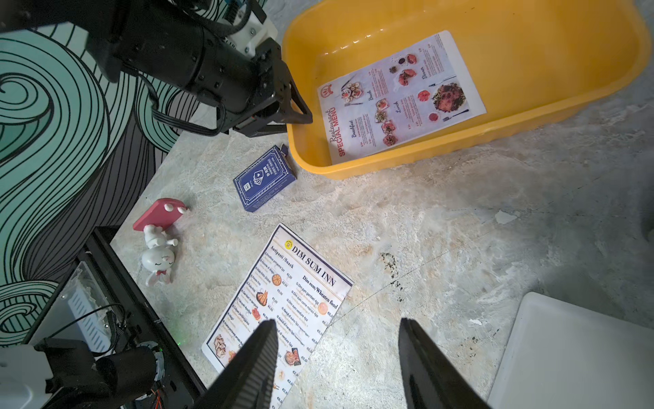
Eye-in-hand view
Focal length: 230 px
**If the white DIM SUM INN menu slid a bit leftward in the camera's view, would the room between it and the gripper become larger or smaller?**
larger

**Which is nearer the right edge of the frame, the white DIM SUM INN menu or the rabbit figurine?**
the white DIM SUM INN menu

